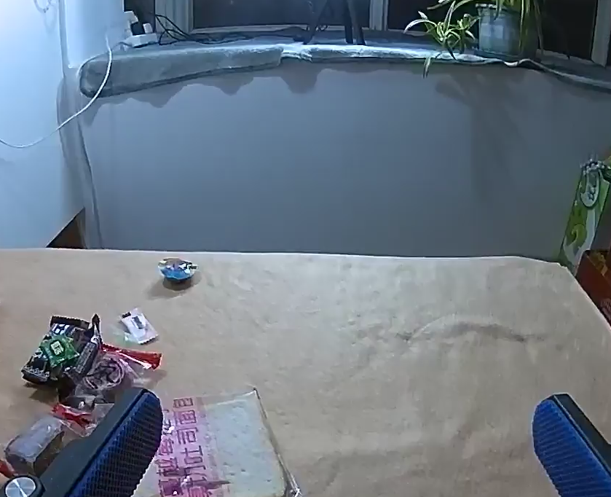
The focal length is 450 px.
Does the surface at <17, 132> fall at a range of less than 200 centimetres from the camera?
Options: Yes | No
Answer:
Yes
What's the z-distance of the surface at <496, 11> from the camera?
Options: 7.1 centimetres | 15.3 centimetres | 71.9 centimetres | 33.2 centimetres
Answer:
71.9 centimetres
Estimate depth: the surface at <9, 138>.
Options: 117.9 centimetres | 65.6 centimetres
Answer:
65.6 centimetres
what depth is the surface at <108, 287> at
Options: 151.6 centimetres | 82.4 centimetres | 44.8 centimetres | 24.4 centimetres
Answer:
44.8 centimetres
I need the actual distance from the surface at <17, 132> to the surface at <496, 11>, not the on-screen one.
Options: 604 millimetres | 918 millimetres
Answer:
918 millimetres
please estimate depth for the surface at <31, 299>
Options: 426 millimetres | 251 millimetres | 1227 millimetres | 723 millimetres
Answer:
426 millimetres
